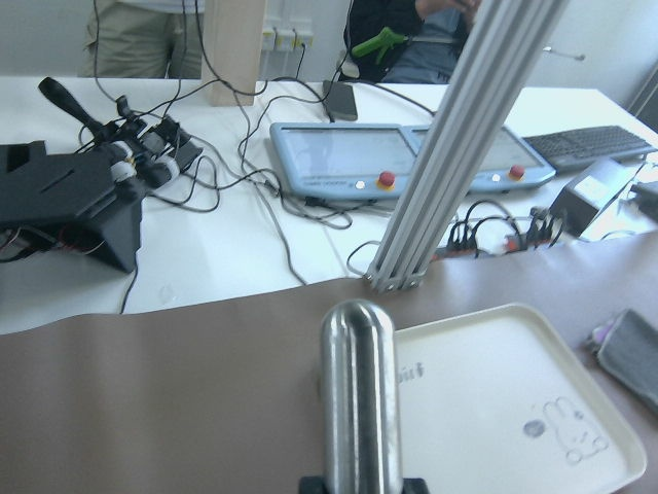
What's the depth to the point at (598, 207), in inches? Somewhere near 36.3 in.
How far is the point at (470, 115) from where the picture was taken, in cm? The camera is 43.3 cm from the point at (470, 115).
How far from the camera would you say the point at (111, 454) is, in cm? Estimated at 39.2 cm.
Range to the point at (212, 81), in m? That's 0.981 m.
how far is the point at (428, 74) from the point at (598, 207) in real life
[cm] They're about 78.6 cm apart.
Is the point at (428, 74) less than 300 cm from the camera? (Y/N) Y
